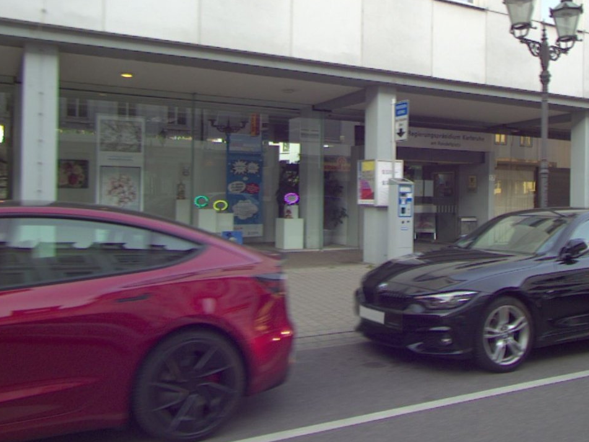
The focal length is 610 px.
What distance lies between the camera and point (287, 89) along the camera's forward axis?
13.0m

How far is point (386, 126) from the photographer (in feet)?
40.0

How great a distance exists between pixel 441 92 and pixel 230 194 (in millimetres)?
5745

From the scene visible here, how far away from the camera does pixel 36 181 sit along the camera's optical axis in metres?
9.44

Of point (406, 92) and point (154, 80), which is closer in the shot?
point (154, 80)

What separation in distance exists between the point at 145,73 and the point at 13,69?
7.26ft

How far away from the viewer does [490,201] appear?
17136mm

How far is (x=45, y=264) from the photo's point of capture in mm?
4933

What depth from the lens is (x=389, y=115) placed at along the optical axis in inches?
461

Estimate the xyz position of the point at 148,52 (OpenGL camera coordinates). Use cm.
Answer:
(-237, 266, -1003)

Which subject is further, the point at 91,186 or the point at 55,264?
the point at 91,186

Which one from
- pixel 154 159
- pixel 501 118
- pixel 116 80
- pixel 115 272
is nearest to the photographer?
pixel 115 272

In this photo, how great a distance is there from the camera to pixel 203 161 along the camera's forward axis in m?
15.6

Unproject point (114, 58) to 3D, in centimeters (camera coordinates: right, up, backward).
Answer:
(-305, 267, -1051)

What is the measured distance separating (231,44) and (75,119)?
417 inches

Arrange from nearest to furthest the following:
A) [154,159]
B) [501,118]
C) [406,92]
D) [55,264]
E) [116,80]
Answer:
[55,264]
[116,80]
[406,92]
[154,159]
[501,118]

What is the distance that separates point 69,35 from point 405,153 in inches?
349

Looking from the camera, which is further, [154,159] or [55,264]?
[154,159]

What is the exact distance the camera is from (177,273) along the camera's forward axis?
383 centimetres

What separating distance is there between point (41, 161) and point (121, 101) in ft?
17.8

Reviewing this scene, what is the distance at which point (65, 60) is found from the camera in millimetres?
10620

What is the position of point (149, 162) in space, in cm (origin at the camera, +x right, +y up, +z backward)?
(-351, 137, -1508)

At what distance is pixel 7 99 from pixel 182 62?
5.98 metres
